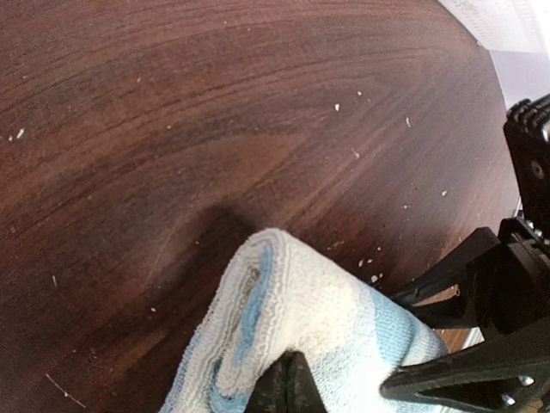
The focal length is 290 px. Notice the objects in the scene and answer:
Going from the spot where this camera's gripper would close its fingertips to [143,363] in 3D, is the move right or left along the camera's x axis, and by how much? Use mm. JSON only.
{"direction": "left", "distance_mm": 49}

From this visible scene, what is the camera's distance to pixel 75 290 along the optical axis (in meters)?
0.071

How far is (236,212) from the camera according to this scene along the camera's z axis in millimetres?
103

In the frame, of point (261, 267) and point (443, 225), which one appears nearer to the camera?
point (261, 267)

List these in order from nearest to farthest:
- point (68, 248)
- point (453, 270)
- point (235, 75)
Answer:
1. point (68, 248)
2. point (235, 75)
3. point (453, 270)

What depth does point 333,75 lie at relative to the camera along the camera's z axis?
13.1 centimetres

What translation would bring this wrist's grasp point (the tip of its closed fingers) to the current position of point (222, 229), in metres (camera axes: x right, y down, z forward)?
(-0.022, -0.048, 0.007)

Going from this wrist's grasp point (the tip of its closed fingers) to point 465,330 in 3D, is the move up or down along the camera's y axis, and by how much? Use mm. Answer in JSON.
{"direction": "down", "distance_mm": 70}

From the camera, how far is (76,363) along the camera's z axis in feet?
0.228

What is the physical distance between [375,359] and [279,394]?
0.051 metres

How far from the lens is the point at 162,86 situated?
0.283 ft

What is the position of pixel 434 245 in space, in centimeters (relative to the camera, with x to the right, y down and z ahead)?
(11.1, 2.2, 19.1)

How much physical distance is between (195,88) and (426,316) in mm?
165

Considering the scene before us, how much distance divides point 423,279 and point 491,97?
35.3 centimetres

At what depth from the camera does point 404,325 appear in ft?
0.360

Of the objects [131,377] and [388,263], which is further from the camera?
[388,263]

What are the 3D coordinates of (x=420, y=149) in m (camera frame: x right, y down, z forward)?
(0.094, -0.045, 0.179)

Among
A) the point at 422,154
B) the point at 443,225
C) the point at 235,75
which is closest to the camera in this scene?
the point at 235,75

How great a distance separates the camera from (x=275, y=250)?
3.21 inches

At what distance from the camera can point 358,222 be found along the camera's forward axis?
141 millimetres

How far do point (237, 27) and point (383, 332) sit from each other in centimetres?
13.5

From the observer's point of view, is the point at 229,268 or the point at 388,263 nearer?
the point at 229,268

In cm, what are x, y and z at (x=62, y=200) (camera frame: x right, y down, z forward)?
(-6.6, -0.5, 6.9)

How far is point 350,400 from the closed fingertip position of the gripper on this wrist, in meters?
0.034

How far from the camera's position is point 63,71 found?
0.066m

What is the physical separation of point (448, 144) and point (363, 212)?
0.129 m

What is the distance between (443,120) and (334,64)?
128 mm
